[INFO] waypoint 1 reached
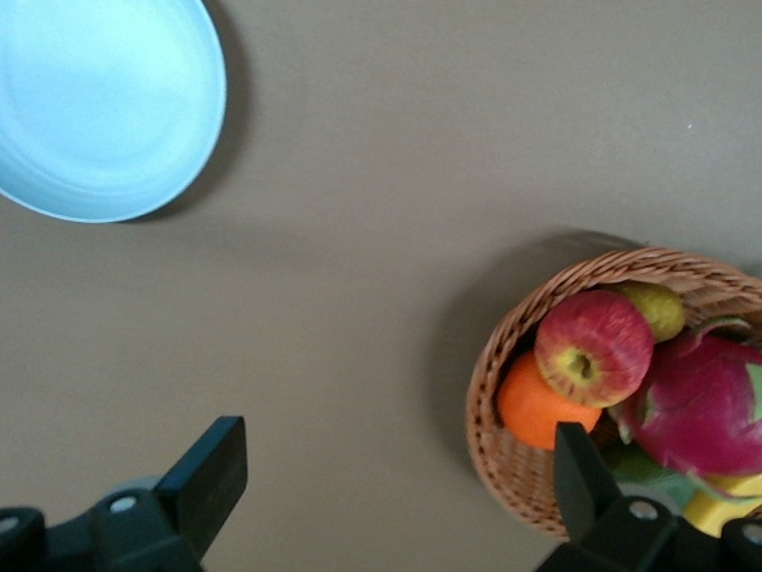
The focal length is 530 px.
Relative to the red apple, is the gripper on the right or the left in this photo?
Left.

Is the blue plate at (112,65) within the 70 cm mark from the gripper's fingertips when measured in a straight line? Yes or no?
Yes.

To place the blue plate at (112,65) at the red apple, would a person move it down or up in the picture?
Down.

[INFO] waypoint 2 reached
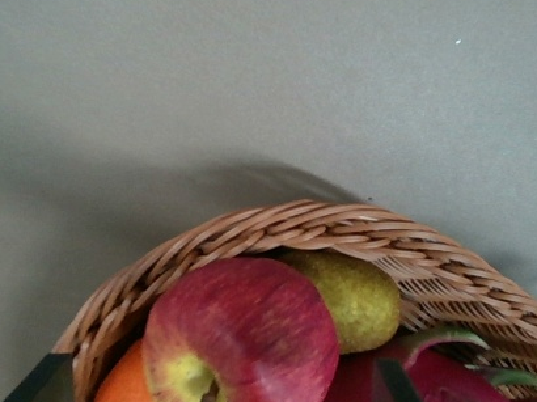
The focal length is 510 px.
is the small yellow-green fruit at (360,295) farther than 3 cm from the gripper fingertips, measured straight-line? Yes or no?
Yes.

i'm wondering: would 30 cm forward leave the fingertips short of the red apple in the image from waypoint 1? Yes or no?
No.

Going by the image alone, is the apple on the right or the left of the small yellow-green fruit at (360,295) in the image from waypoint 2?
Left.

